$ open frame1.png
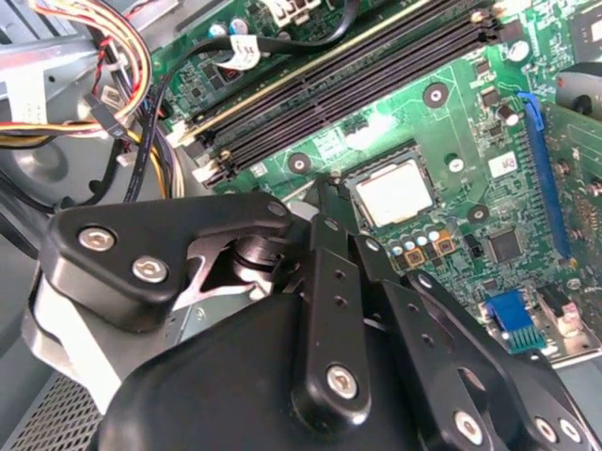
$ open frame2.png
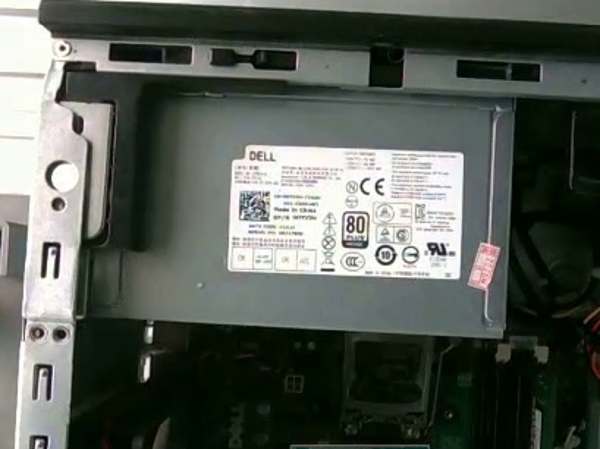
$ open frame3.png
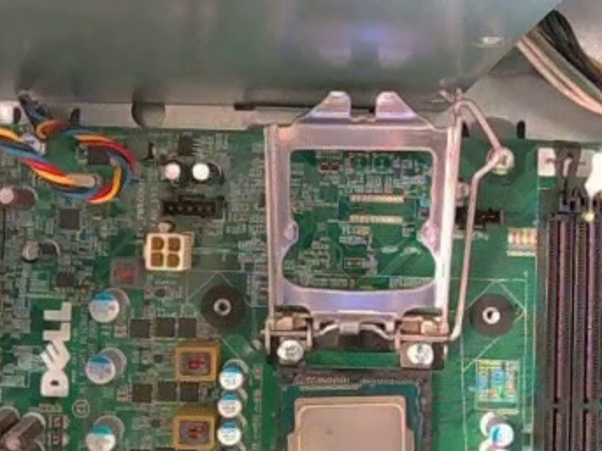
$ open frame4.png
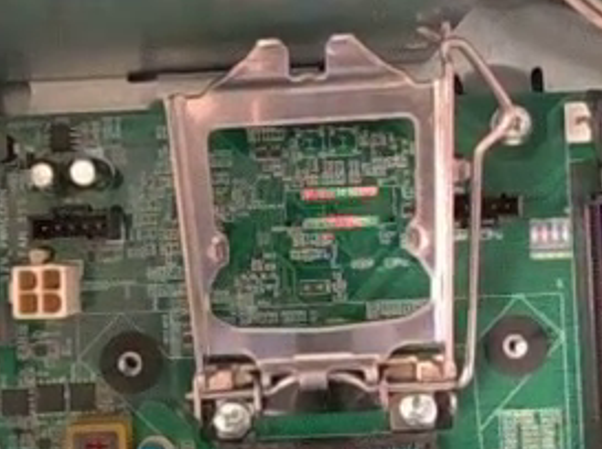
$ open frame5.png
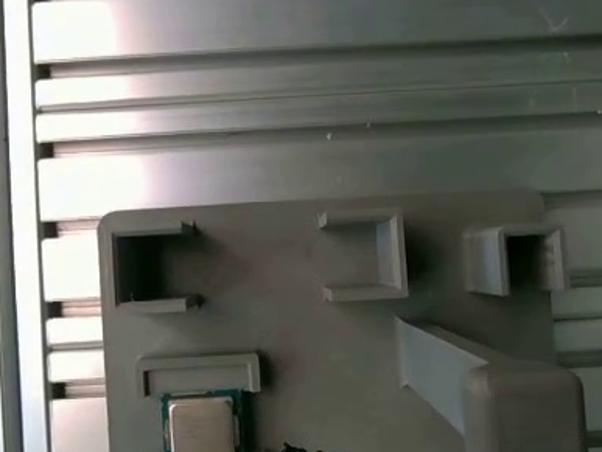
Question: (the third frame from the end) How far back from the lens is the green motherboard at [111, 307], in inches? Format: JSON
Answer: {"value_in": 7.4}

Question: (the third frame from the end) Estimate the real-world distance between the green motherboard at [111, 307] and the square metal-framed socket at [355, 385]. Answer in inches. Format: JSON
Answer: {"value_in": 2.7}

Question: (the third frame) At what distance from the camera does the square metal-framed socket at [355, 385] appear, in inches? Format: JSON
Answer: {"value_in": 7.6}

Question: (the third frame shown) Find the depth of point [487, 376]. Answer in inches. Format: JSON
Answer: {"value_in": 7.7}

